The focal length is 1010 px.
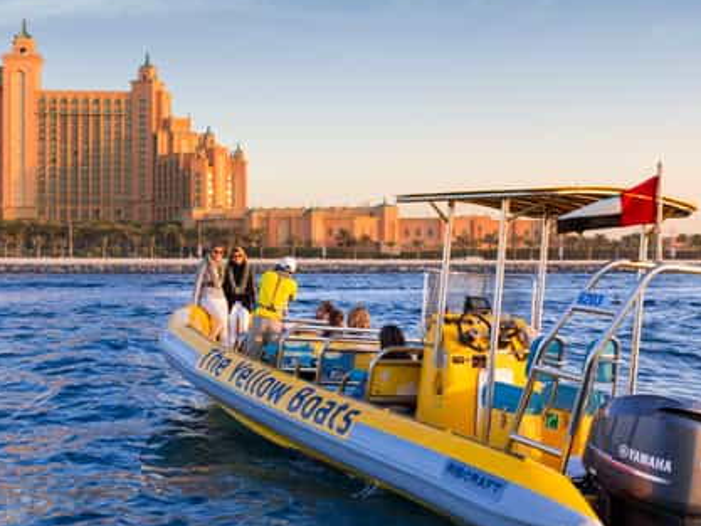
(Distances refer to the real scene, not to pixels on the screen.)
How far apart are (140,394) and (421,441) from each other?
8291 mm

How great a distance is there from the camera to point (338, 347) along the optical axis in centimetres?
1063

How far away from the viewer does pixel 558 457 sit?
767cm

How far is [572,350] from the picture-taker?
22.0m

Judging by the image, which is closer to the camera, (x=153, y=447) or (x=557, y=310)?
(x=153, y=447)

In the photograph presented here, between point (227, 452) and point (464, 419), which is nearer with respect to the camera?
point (464, 419)

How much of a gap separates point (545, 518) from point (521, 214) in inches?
117

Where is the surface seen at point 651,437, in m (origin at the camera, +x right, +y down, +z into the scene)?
(1.90, 1.12, 6.65)

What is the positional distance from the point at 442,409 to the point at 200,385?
160 inches

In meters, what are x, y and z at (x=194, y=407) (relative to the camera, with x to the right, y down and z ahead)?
(-2.20, 2.04, 14.12)

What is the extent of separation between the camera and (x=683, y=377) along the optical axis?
746 inches

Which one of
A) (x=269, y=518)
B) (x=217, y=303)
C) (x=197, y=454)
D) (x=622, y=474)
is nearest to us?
(x=622, y=474)

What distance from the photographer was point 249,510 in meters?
8.67

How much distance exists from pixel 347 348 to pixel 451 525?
2899 mm

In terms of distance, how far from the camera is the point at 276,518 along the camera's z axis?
8420 mm

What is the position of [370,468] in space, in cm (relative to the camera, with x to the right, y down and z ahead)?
(17, 172, 850)

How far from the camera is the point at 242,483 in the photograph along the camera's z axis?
31.6ft

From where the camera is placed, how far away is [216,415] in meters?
13.2

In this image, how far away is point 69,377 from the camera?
56.7 feet

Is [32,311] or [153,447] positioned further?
[32,311]

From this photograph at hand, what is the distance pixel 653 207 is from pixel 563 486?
2.02 m

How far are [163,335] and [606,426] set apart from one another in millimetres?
8518

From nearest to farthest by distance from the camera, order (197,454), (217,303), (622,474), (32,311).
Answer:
(622,474), (197,454), (217,303), (32,311)
